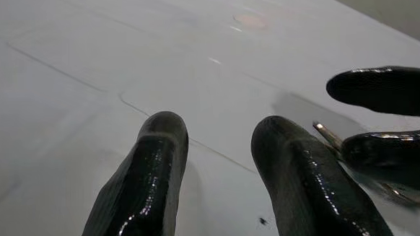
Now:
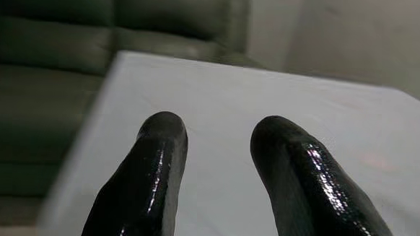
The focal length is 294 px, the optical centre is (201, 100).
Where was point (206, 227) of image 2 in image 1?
[12, 63]
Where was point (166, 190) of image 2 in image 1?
on the gripper
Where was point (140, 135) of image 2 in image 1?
on the gripper
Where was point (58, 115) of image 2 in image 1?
out of view
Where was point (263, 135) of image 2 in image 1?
on the gripper
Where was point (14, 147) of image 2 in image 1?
out of view
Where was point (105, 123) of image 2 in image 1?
out of view
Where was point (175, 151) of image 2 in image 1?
on the gripper
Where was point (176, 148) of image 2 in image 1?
on the gripper
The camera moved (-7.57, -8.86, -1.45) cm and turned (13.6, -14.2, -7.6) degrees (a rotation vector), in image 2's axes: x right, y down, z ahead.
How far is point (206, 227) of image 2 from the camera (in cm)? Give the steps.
Match in image 1: (12, 63)
Lens distortion: small
With the camera's turn undone = (12, 63) rotated by (-13.6, 14.2, 7.6) degrees = (105, 116)
Disparity in y = 116 − 227 = -111 px
Pixels from centre = 116 − 100 = 16 px
Depth = (focal length × move down − pixels from centre × move ahead) / disparity = (294 × (-8.86) − 16 × (-1.45)) / (-111) = (-2604.84 − (-23.2)) / (-111) = -2581.64 / (-111) = 23.3 cm
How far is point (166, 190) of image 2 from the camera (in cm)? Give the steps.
Match in image 1: it moves with the camera, so can't triangulate
Estimated depth ≈ 6.3 cm
